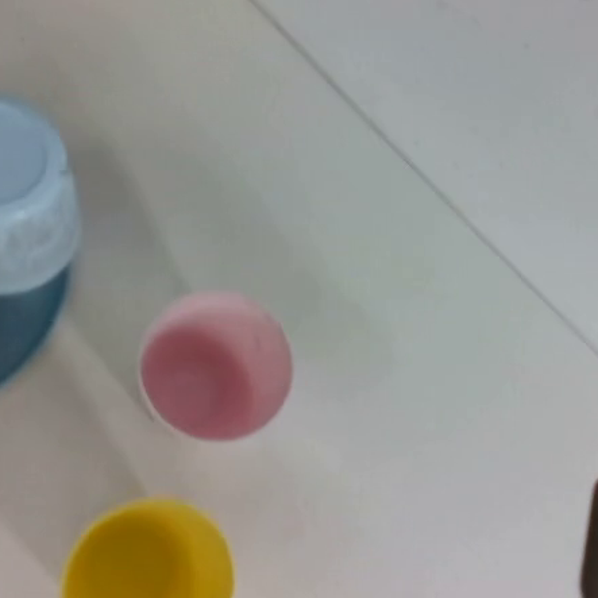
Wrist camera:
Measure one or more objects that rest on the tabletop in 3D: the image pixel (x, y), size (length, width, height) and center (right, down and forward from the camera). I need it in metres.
1. pink cup: [218, 366], [0.073, 0.065, 0.085], [-0.049, 0.040, 0.440] m

